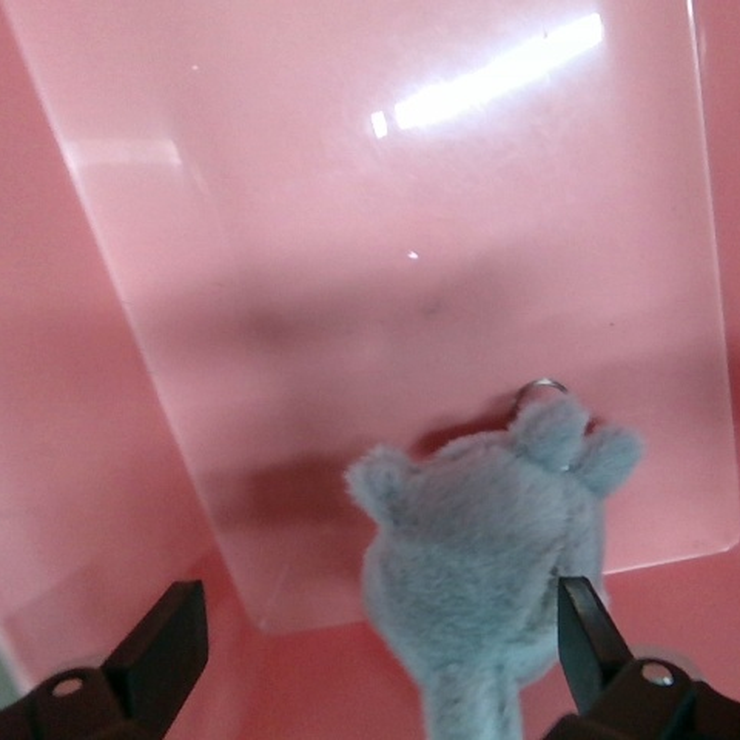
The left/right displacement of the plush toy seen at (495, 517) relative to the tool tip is 35 millimetres to the right.
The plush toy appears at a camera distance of 190 millimetres.
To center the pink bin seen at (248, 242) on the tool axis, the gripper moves 51 millimetres to the left and 100 millimetres up.
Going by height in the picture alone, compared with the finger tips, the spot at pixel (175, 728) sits lower.
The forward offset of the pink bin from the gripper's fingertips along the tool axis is 66 millimetres.
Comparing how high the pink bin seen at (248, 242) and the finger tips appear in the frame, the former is higher.
